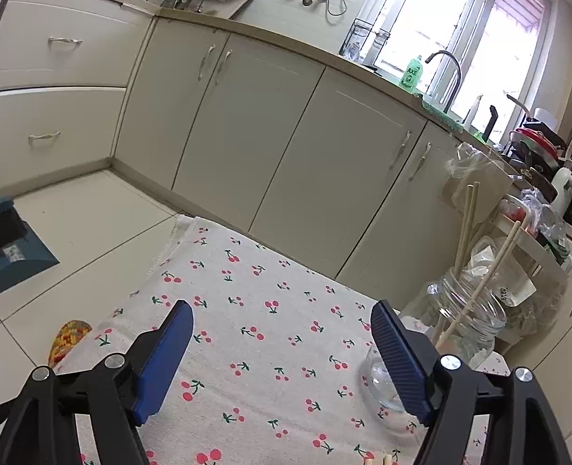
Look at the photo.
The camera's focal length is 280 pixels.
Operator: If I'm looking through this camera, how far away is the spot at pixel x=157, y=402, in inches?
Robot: Around 2.7 inches
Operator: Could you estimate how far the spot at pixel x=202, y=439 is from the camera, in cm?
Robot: Around 12.4 centimetres
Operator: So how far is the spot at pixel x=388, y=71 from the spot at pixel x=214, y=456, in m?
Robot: Around 1.658 metres
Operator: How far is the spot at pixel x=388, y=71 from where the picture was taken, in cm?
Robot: Around 129.6 centimetres
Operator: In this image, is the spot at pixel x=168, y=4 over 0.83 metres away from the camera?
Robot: Yes
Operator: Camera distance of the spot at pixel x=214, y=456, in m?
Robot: Around 0.117 metres
